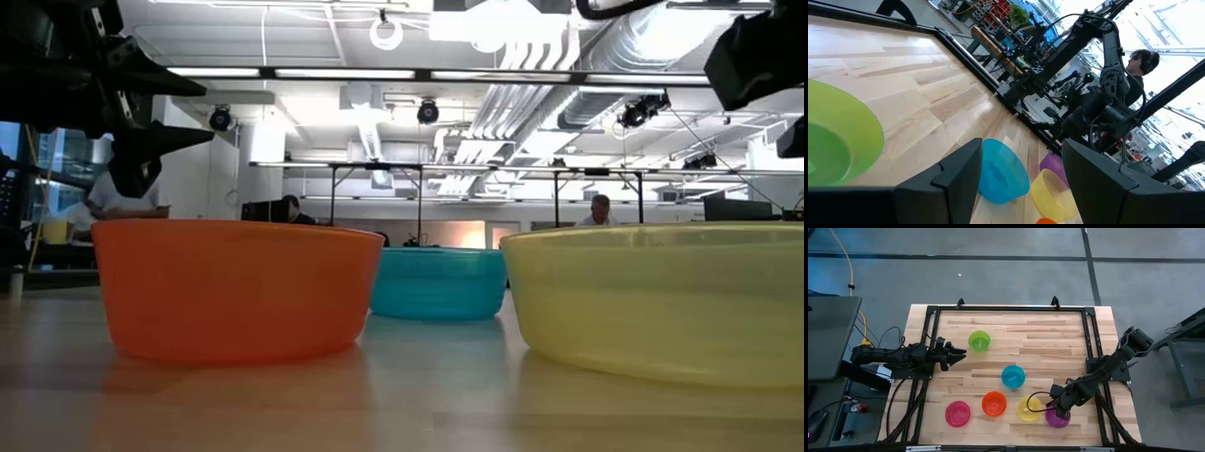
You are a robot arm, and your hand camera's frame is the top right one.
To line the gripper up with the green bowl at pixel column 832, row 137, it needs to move 0.205 metres to the left.
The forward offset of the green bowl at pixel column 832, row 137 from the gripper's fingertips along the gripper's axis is 0.102 metres.
